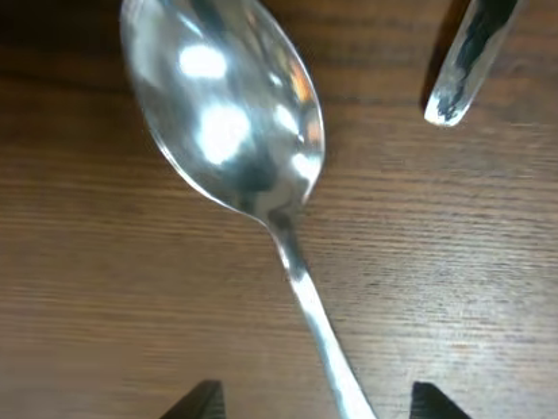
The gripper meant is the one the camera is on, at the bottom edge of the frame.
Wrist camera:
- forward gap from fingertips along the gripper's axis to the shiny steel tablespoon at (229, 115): 44 millimeters
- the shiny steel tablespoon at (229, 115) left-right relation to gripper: left
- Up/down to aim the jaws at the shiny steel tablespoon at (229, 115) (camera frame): up
